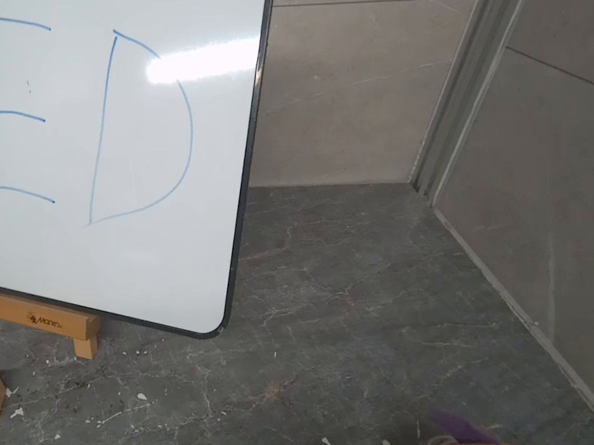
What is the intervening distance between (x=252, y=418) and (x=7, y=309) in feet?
0.799

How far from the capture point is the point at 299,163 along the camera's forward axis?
2.106 feet

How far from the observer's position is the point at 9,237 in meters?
0.304

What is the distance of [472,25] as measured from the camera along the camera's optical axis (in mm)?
617

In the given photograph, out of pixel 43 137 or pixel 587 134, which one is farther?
pixel 587 134

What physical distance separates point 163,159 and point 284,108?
0.323 metres

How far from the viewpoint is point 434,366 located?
16.08 inches

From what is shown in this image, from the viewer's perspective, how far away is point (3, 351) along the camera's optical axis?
314mm

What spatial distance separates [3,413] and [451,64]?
0.688 m

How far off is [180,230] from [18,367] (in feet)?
0.696

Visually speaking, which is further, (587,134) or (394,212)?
(394,212)

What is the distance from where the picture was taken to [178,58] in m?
0.286

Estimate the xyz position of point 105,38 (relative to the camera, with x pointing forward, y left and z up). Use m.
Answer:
(0.282, 0.149, 0.135)

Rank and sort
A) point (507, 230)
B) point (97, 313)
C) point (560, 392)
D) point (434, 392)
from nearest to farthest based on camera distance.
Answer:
point (97, 313), point (434, 392), point (560, 392), point (507, 230)

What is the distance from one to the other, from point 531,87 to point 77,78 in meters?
0.521

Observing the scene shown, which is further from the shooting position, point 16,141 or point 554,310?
point 554,310

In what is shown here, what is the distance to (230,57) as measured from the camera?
28.7cm

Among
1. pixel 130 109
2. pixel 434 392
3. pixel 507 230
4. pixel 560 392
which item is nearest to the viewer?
pixel 130 109

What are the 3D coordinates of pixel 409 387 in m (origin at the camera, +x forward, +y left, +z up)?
(0.383, -0.097, -0.143)

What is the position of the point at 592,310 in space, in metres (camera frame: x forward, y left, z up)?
(0.488, -0.287, -0.089)

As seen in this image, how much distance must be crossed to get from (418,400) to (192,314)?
216 millimetres

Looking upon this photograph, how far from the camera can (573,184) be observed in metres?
0.519

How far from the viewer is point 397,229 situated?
578 millimetres
